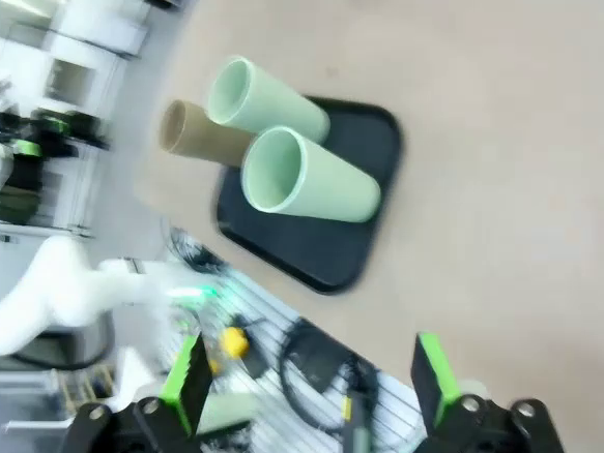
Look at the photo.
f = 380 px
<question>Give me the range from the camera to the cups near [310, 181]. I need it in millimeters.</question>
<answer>Its depth is about 352 millimeters.</answer>
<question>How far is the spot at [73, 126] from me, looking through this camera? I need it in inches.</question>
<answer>It's 127.2 inches away.</answer>
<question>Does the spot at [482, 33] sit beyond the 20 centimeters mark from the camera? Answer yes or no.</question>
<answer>yes</answer>
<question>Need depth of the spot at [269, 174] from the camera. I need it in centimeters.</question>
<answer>Estimated at 41.7 centimeters.</answer>
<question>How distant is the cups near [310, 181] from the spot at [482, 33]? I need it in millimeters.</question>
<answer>They're about 302 millimeters apart.</answer>
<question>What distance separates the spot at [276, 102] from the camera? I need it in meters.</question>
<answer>About 0.448 meters.</answer>
